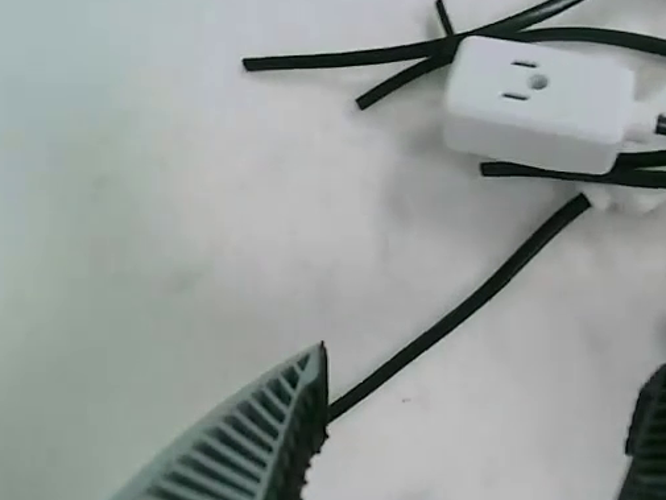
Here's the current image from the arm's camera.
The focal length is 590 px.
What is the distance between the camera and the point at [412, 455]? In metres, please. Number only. 0.187
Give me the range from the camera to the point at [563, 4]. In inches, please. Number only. 7.4
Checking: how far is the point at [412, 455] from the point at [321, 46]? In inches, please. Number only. 5.6
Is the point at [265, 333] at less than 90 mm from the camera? no
